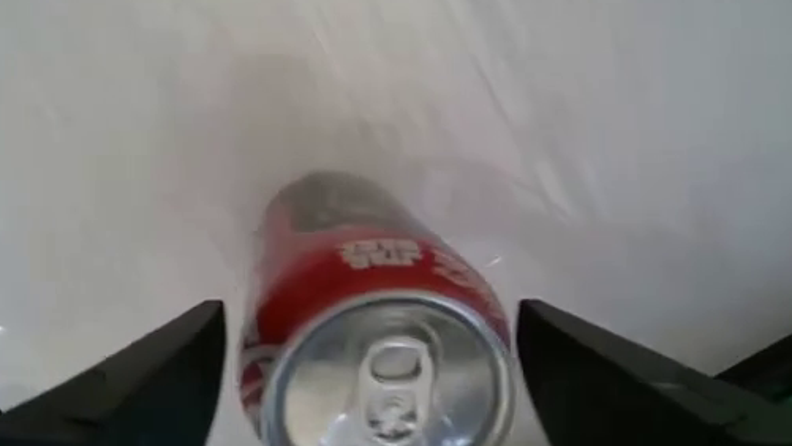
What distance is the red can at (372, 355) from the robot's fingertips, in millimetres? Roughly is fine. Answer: Something like 11mm.
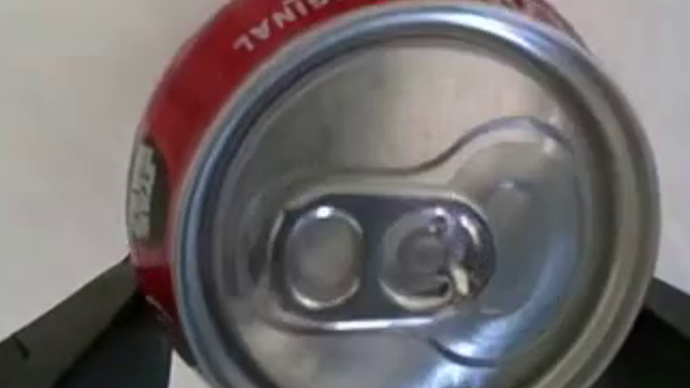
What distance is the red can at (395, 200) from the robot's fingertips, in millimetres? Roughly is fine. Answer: Something like 40mm.
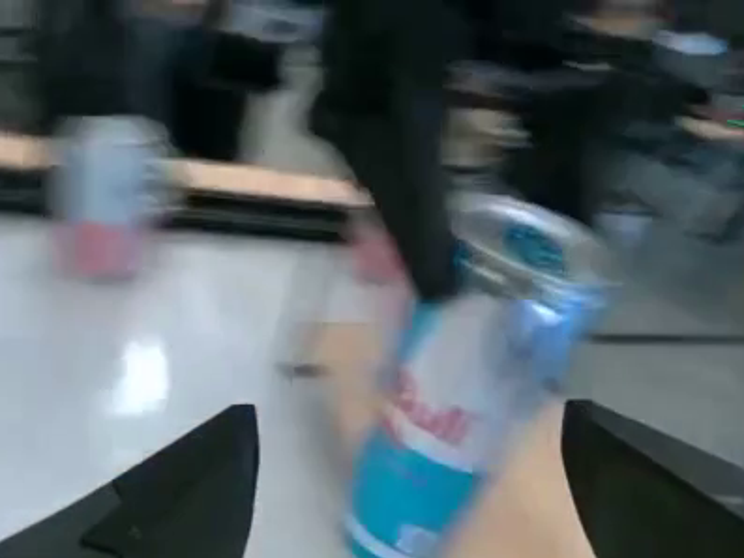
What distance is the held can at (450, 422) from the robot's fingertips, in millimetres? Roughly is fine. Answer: Something like 74mm.
